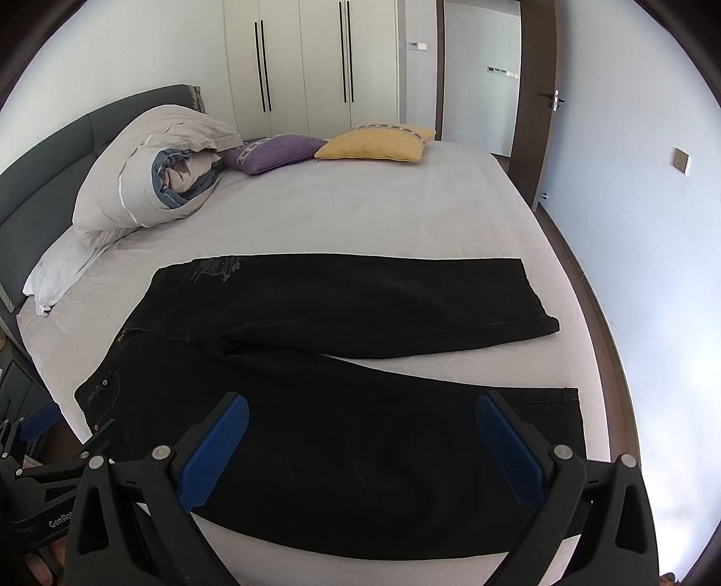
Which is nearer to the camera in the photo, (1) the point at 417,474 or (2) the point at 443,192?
(1) the point at 417,474

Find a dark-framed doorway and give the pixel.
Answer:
(478, 77)

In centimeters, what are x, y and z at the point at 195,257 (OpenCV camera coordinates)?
(-40.5, -13.5, 59.3)

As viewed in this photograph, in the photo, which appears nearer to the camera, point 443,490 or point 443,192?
point 443,490

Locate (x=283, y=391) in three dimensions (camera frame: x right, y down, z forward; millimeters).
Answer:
(-93, 99, 322)

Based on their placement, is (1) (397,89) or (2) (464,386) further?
(1) (397,89)

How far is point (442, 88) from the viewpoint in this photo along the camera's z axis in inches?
84.08

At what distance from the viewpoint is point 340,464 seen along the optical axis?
0.263 metres

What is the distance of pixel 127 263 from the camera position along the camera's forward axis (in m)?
0.632

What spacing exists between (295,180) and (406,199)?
1.312ft

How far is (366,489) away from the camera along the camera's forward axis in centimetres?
24.2

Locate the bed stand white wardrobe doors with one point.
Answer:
(311,68)

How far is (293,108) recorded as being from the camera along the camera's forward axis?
1963mm

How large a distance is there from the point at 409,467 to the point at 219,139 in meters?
1.315

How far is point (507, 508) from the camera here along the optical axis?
0.204 meters

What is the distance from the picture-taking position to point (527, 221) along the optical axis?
2.033 ft

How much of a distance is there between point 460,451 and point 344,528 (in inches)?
5.87

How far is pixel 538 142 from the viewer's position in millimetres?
1692

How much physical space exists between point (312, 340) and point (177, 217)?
739 mm
